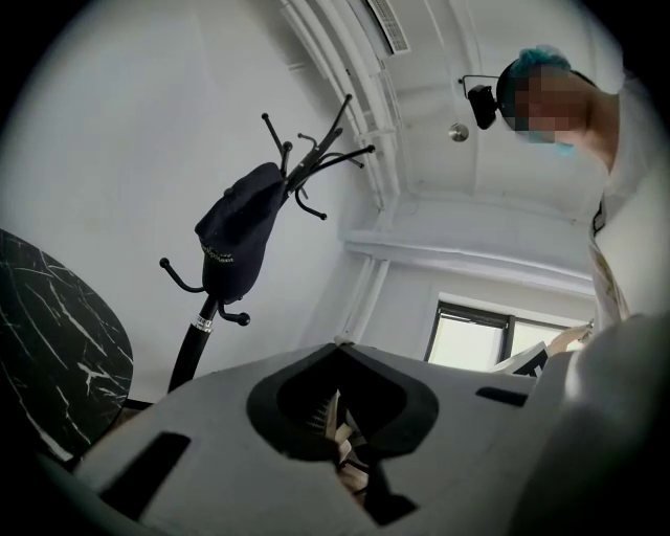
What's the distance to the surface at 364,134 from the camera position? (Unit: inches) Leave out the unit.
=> 50.3
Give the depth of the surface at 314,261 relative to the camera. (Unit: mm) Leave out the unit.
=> 1512
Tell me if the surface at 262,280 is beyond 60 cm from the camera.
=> yes
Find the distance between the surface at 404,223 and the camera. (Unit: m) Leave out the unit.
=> 1.883
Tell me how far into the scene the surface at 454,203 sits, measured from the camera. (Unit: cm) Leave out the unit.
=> 179.8
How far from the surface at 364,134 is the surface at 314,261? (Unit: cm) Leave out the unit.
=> 136.9
